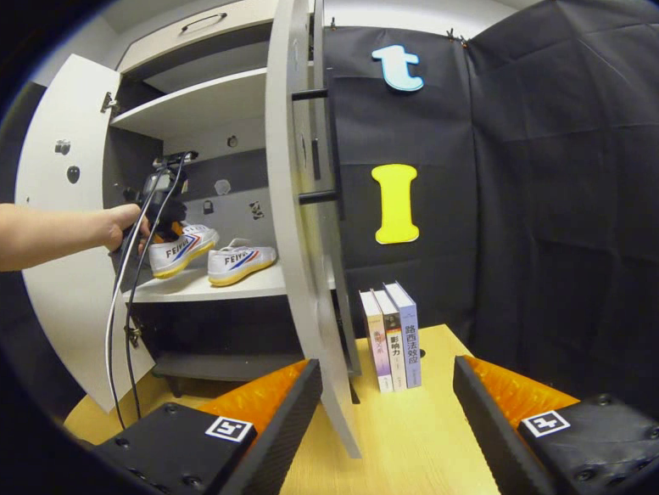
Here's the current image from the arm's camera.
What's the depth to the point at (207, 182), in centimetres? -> 71 cm
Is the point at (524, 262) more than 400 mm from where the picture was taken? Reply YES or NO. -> YES
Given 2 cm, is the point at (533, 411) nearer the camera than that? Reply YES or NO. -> NO
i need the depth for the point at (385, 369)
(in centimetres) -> 57 cm
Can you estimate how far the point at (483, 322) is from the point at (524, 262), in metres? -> 0.39 m
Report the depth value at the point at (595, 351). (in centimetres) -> 46 cm
